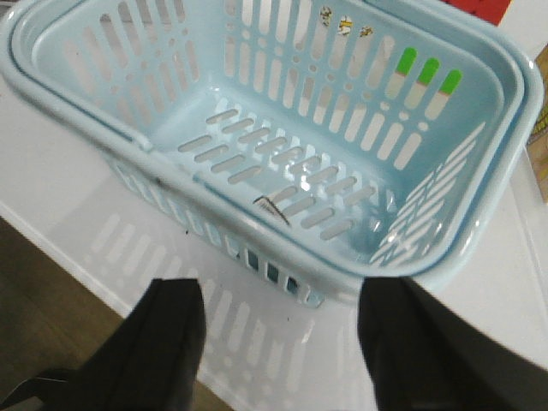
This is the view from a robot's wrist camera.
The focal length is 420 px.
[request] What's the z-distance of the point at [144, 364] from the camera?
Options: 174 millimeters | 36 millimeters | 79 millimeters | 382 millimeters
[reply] 79 millimeters
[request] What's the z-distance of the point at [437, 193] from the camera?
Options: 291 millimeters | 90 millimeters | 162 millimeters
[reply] 291 millimeters
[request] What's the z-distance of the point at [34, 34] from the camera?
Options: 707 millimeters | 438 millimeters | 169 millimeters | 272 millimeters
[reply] 272 millimeters
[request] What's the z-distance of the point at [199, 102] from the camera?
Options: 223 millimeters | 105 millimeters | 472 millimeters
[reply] 472 millimeters
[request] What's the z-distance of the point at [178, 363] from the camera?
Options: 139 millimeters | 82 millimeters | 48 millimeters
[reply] 82 millimeters
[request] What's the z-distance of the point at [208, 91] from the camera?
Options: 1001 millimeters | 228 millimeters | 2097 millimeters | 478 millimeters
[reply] 478 millimeters
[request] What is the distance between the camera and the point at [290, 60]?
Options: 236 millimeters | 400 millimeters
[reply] 400 millimeters
